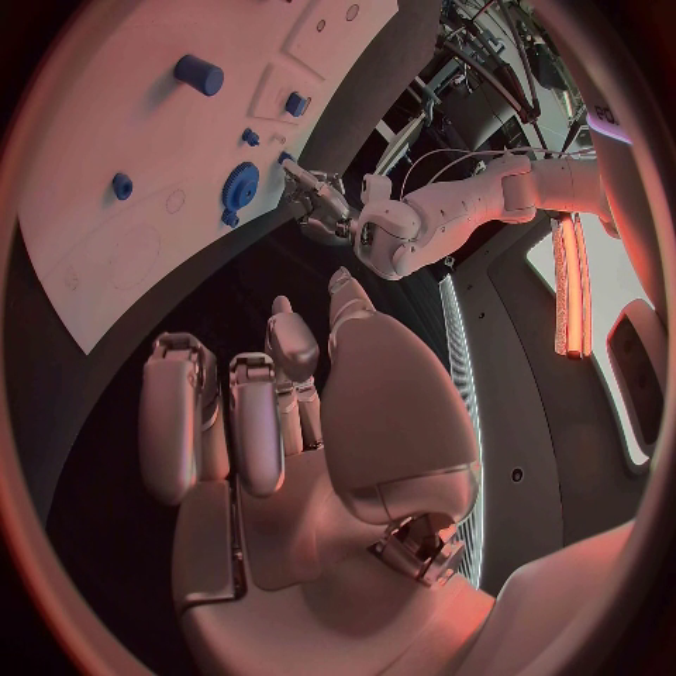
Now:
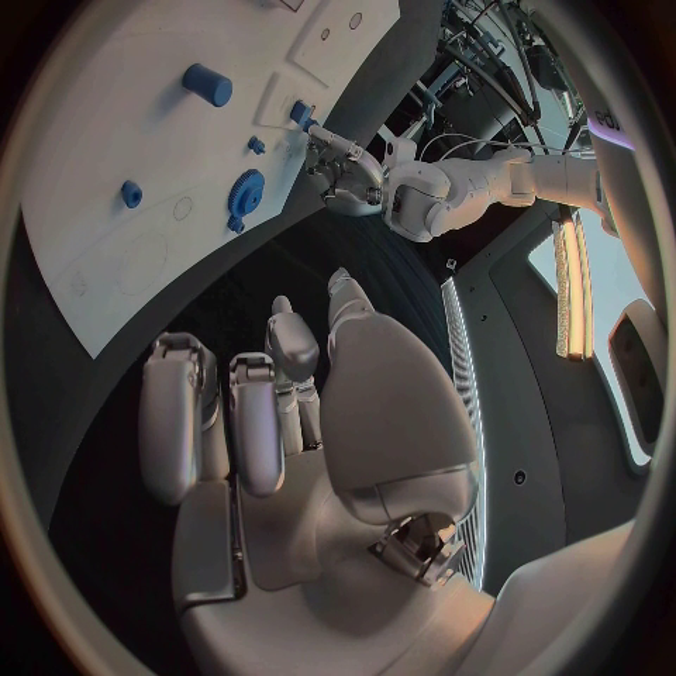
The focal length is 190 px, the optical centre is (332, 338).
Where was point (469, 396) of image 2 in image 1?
[466, 392]
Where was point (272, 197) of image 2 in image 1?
[267, 192]
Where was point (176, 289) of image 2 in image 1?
[170, 284]
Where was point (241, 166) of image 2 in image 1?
[235, 159]
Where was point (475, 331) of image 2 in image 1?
[473, 329]
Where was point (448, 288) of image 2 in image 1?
[446, 285]
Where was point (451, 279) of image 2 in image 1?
[449, 277]
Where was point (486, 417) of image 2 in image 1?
[484, 415]
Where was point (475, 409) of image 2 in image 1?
[472, 404]
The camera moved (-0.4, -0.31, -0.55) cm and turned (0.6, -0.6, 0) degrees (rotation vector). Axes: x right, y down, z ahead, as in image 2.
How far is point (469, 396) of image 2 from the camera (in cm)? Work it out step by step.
Match in image 1: (466, 392)
Lens distortion: too large to triangulate
Depth by eye ≈ 142.7 cm
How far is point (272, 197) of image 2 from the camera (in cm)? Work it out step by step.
Match in image 1: (267, 192)
Lens distortion: too large to triangulate
Depth by eye ≈ 31.6 cm
